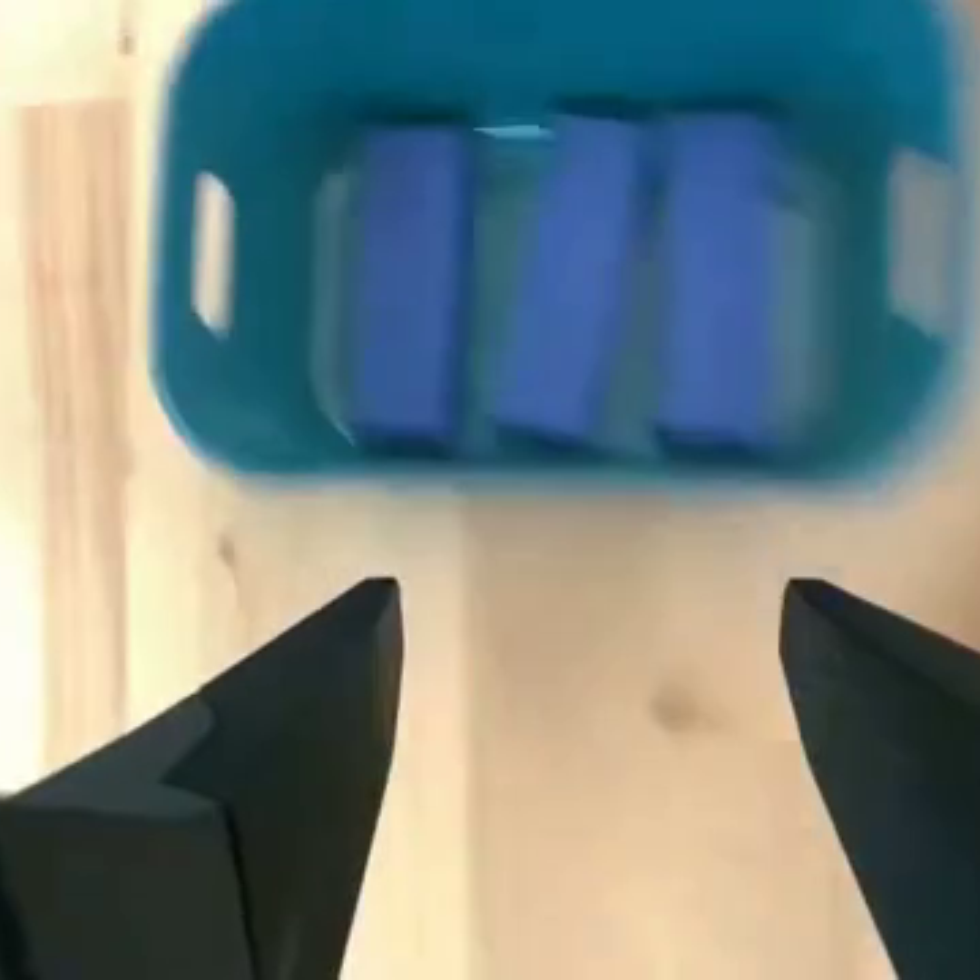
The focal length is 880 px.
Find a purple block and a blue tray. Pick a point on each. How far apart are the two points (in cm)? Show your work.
Purple block: pixel (564, 330), depth ≈ 20.6 cm
Blue tray: pixel (298, 66), depth ≈ 19.2 cm
Difference in the image plane ≈ 8.2 cm
Depth difference = 20.6 − 19.2 = 1.4 cm
Total distance = √(difference in the image plane² + depth difference²) = √(8.2² + 1.4²) = 8.3 cm
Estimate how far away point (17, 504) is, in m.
0.235
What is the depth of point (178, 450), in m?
0.230
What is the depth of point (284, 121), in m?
0.201
